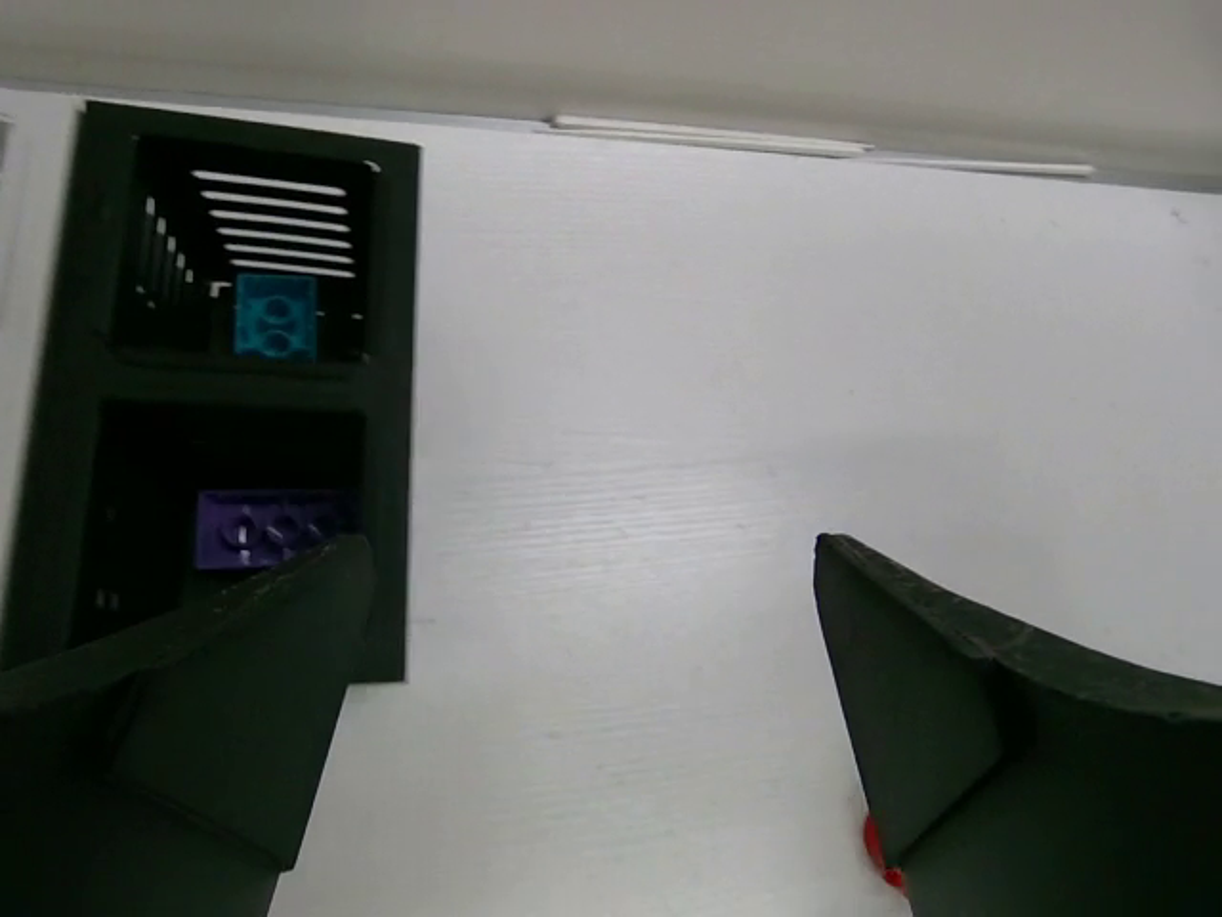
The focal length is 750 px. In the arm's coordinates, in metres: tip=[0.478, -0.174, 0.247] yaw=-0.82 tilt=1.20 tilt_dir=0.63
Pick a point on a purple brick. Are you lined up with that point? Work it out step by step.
Purple brick: pixel (268, 526)
Spot straight below the gripper: (468, 637)
Error right in the image ~ -0.088 m
Error up in the image ~ 0.039 m
Image right, in the arm's axes = (cos(yaw), sin(yaw)) = (cos(-0.82), sin(-0.82)) = (0.682, -0.731)
Image up, in the arm's axes = (-sin(yaw), cos(yaw)) = (0.731, 0.682)
Move = error right * image right + error up * image up = -0.088 * (0.682, -0.731) + 0.039 * (0.731, 0.682) = (-0.032, 0.091) m
Target = tip + move = (0.478, -0.174) + (-0.032, 0.091) = (0.446, -0.083) m
Length of the move = sqrt((-0.032)**2 + 0.091**2) = 0.096 m
Lined up (within 0.02 m)? 0.096 >= 0.02, so no
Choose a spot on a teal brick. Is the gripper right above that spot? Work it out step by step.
Teal brick: pixel (273, 316)
Spot straight below the gripper: (468, 637)
Error right in the image ~ -0.095 m
Error up in the image ~ 0.131 m
Image right, in the arm's axes = (cos(yaw), sin(yaw)) = (cos(-0.82), sin(-0.82)) = (0.682, -0.731)
Image up, in the arm's axes = (-sin(yaw), cos(yaw)) = (0.731, 0.682)
Move = error right * image right + error up * image up = -0.095 * (0.682, -0.731) + 0.131 * (0.731, 0.682) = (0.031, 0.159) m
Target = tip + move = (0.478, -0.174) + (0.031, 0.159) = (0.509, -0.015) m
Length of the move = sqrt(0.031**2 + 0.159**2) = 0.162 m
Lined up (within 0.02 m)? 0.162 >= 0.02, so no
